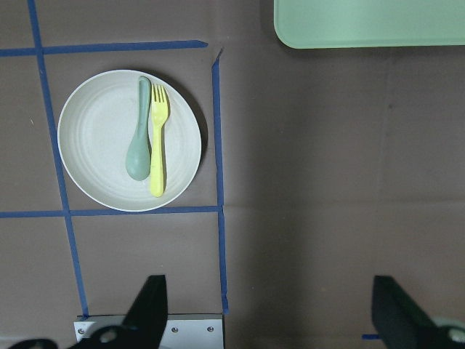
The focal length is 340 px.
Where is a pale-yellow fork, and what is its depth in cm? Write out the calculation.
Pixel: (158, 149)
Edges: (159, 196), (160, 85)
Span in the image = sqrt((160 - 159)^2 + (196 - 85)^2) = 111 px
True span ≈ 16.1 cm
Depth = focal length * true span / span in the image = 340 * 16.1 / 111 = 49.3 cm
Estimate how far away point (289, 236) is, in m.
0.540
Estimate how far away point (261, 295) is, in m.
0.571
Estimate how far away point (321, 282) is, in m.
0.563
